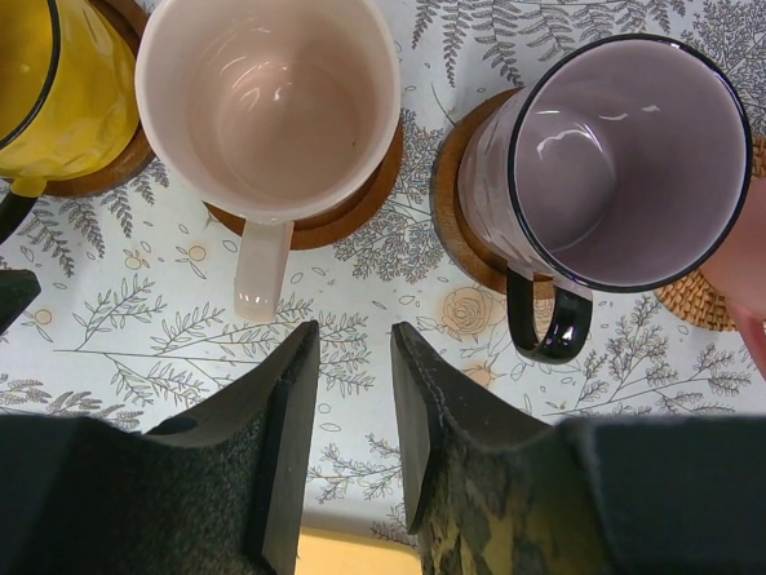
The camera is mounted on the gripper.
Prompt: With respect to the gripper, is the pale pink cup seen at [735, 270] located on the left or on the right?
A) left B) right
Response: B

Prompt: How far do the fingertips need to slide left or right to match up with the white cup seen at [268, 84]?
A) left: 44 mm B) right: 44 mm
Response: A

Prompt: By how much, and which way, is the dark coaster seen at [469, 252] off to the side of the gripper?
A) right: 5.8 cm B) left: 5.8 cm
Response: A

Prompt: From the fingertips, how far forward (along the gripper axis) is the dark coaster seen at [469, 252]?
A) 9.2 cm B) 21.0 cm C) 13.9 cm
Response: A

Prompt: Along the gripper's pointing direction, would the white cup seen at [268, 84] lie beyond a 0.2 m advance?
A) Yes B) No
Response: B

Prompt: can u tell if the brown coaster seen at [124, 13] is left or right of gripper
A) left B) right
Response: A

